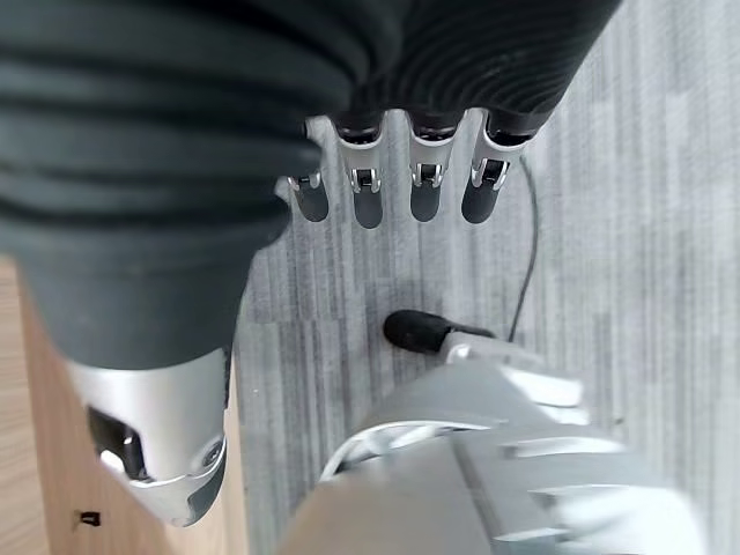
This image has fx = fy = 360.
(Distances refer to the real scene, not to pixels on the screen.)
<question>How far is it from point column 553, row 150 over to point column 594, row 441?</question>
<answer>53.0 centimeters.</answer>
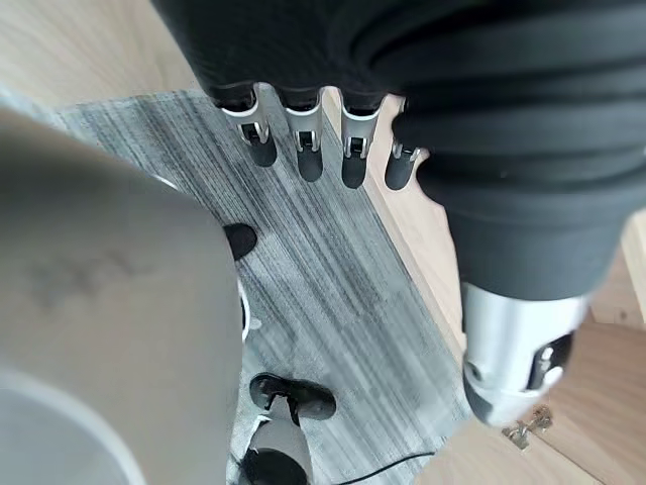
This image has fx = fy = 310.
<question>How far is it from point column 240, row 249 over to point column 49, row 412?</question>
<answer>51.2 centimeters.</answer>
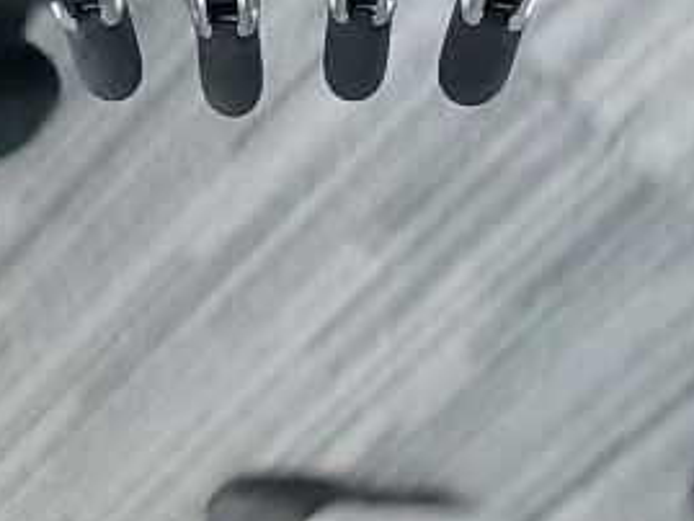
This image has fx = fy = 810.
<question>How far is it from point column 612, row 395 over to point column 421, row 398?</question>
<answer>12.3 centimeters.</answer>
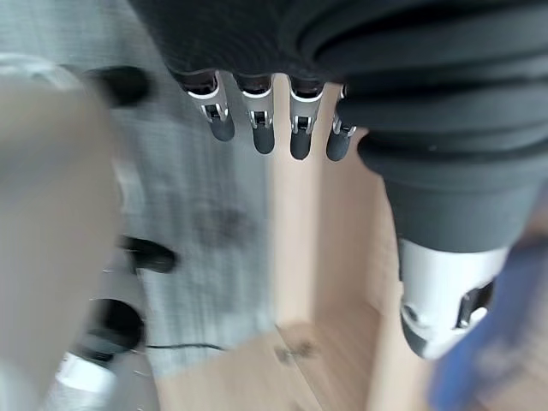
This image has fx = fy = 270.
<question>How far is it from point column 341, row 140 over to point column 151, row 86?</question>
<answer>52.5 centimeters.</answer>
